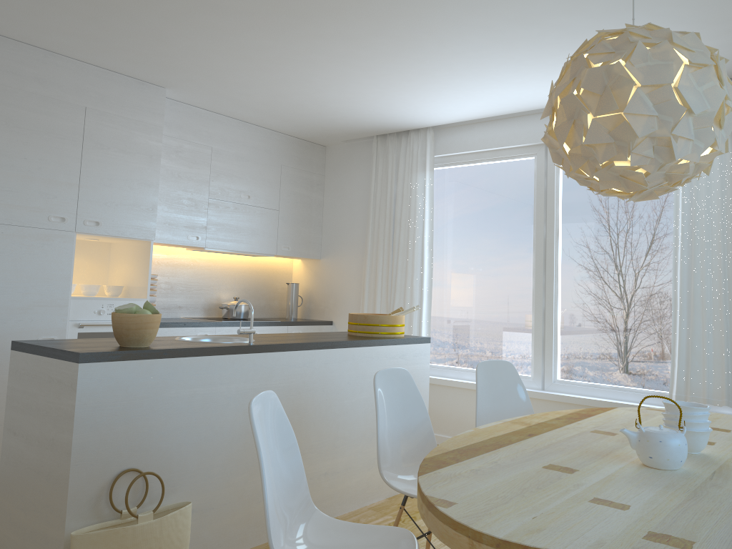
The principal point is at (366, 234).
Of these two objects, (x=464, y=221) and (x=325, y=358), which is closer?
(x=325, y=358)

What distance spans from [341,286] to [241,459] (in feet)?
10.6

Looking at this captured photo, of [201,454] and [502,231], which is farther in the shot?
[502,231]

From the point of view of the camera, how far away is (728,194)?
4.03 m

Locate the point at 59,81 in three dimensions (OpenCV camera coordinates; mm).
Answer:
(-2008, -1001, 4147)

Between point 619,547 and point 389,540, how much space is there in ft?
2.84

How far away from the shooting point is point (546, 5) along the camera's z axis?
3195 mm

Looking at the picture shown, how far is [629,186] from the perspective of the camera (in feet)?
7.16

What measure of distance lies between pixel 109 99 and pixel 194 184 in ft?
3.32

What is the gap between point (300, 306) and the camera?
254 inches

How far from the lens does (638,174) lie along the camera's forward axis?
210 centimetres

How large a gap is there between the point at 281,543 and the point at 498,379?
1.78m

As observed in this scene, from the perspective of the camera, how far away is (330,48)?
12.7 feet

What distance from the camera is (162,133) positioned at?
15.5 feet

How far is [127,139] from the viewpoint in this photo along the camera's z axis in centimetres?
451

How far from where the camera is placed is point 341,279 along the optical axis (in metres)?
6.13

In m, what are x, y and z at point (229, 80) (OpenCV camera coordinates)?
(-0.98, -1.11, 4.54)

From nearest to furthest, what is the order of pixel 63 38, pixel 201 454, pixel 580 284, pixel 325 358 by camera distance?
pixel 201 454 → pixel 325 358 → pixel 63 38 → pixel 580 284

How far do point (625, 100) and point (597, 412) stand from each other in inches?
58.7

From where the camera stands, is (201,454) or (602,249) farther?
(602,249)

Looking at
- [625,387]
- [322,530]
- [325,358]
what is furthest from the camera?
[625,387]

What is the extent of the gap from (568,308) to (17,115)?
13.2 ft

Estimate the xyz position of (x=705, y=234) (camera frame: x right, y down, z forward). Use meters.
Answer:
(2.20, 0.00, 4.09)
